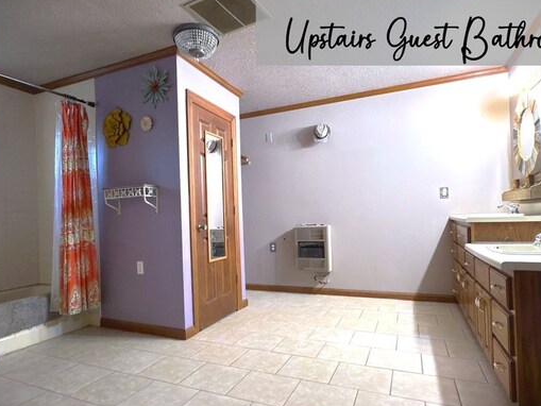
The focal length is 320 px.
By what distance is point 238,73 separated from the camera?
3068 millimetres

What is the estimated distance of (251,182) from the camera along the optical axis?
4284mm

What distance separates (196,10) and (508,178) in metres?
3.21

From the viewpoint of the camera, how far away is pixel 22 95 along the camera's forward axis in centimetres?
315

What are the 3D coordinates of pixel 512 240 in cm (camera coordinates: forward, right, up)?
(233, 172, -27)

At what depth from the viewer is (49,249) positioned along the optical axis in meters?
3.13

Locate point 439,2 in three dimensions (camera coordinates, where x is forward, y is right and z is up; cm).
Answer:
(213, 108, 129)

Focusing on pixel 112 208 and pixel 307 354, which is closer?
pixel 307 354

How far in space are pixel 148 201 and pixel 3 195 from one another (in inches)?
61.1

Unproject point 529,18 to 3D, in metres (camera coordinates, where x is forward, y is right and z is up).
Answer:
(2.36, 1.82, 1.30)

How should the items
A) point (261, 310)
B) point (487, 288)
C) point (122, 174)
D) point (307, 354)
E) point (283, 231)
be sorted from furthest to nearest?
point (283, 231), point (261, 310), point (122, 174), point (307, 354), point (487, 288)

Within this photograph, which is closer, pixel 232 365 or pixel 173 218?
pixel 232 365

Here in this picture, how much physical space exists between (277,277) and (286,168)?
1.42m

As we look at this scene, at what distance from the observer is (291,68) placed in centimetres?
302

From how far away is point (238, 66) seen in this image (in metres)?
2.91

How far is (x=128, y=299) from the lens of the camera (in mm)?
2725

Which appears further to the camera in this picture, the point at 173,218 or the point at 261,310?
the point at 261,310

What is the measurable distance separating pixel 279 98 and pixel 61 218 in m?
2.60

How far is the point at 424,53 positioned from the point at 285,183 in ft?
6.55

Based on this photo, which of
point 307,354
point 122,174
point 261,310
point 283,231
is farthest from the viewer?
point 283,231

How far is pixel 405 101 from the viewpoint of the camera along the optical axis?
3608 millimetres

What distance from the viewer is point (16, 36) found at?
2251 mm

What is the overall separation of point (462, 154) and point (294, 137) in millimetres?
1844
